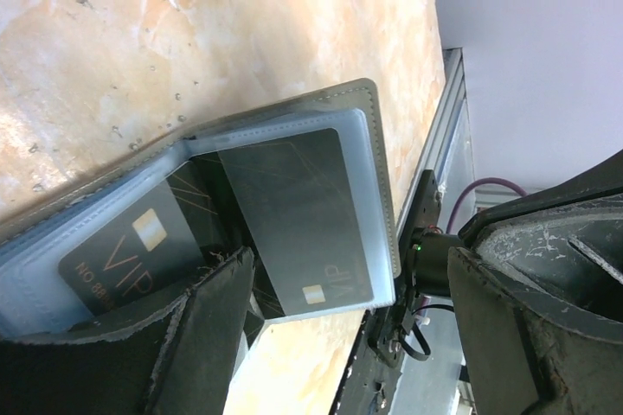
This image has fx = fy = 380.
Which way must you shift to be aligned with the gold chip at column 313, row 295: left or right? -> left
